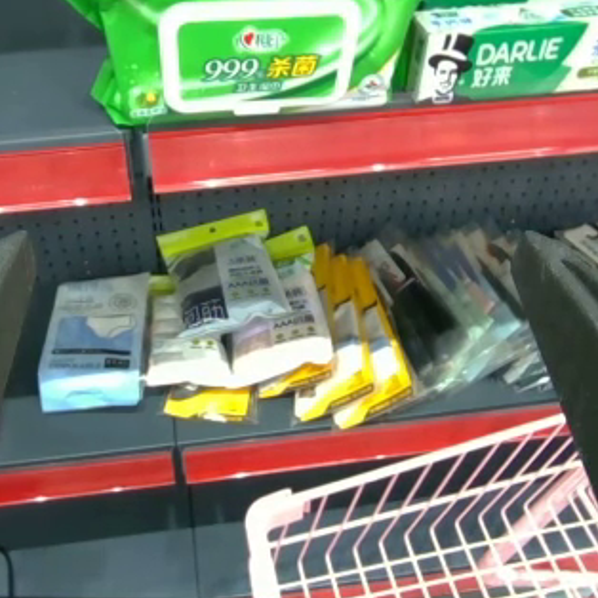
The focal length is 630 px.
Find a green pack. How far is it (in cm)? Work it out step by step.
Location: (505, 50)
Edges: (572, 5), (579, 90)
Size in pixels = sqrt((579 - 572)^2 + (90 - 5)^2) = 85 px
Real size: about 5.8 cm
Distance = focal length * real size / size in pixels = 630 * 5.8 / 85 = 43.0 cm
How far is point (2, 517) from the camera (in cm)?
97.2
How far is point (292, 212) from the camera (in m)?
0.88
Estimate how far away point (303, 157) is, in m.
0.42
